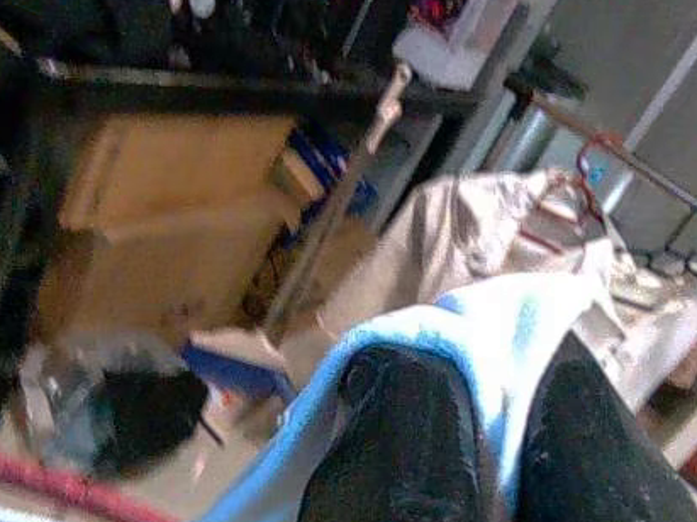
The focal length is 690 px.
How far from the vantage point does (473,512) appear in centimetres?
5.9

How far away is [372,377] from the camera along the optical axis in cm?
7.3

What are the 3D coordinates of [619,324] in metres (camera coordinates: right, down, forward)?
(0.348, 0.082, 0.838)

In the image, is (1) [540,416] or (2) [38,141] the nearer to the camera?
(1) [540,416]

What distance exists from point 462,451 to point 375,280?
0.91 meters

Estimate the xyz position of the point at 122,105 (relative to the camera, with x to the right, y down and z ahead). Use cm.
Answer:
(-31.1, -21.5, 98.6)

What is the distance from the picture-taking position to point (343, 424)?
7.5 cm

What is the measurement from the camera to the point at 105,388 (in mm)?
1144

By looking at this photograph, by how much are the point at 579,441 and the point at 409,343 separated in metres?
0.02

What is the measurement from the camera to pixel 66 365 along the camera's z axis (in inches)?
45.75

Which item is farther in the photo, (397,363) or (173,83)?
(173,83)

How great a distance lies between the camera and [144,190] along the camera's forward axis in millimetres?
1144

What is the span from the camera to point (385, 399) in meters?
0.07

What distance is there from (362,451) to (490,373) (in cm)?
1.9

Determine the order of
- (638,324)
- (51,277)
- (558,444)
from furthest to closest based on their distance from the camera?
(51,277) > (638,324) > (558,444)

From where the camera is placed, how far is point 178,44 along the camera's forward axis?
108.4 cm

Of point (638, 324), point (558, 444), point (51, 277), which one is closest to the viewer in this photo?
point (558, 444)

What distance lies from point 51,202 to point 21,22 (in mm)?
239

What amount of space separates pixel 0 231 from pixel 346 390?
1.02 meters

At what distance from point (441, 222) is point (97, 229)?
1.796 feet

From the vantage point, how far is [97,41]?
0.92 m

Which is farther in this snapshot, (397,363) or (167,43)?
(167,43)

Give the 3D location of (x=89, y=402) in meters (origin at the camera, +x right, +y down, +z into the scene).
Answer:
(-0.414, 0.229, 1.140)
